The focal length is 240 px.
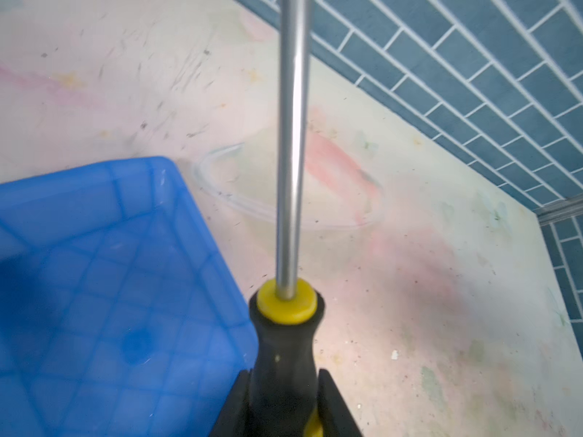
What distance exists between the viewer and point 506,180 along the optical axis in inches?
25.20

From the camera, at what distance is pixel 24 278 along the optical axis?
0.506ft

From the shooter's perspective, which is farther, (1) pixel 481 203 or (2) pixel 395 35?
(1) pixel 481 203

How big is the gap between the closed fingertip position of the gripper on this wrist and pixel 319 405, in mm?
21

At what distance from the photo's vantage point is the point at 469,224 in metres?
0.488

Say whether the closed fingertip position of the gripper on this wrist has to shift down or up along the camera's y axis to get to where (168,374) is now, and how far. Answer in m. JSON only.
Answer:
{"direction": "down", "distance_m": 0.051}

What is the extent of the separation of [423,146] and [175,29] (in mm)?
460

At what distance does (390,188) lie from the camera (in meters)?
0.402

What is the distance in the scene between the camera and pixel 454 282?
393mm

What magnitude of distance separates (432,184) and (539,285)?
13.70 inches

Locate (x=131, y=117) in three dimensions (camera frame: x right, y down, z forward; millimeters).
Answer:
(-155, -90, 236)

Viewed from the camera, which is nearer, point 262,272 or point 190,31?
point 262,272

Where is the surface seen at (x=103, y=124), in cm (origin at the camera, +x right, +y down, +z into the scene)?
(-17.1, -7.9, 22.2)

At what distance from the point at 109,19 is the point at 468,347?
0.588 metres

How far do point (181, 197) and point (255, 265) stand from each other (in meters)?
0.099

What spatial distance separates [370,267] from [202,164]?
0.232 m

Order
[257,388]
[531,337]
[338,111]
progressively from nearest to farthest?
[257,388], [338,111], [531,337]

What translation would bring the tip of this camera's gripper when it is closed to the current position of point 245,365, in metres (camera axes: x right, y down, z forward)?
(-0.035, 0.060, 0.110)

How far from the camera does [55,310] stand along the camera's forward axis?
0.155 metres

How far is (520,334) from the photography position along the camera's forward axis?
435 millimetres

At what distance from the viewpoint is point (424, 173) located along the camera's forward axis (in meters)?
0.472

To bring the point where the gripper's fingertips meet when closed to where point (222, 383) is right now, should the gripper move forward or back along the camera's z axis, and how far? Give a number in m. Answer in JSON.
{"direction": "forward", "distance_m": 0.097}

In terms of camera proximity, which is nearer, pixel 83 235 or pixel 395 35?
pixel 83 235

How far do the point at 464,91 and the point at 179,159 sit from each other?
516mm

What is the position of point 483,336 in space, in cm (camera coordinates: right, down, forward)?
(29.6, 17.1, 37.9)

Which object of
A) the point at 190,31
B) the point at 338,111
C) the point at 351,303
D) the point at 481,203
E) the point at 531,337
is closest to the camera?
the point at 351,303

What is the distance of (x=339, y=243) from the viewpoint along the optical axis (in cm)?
30.5
